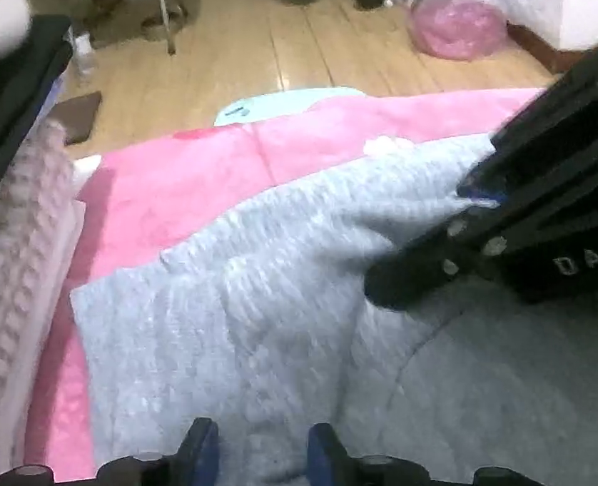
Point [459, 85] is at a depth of 127.5 centimeters.
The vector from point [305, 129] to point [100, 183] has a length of 12.1 centimeters.
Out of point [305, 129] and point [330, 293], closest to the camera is point [330, 293].
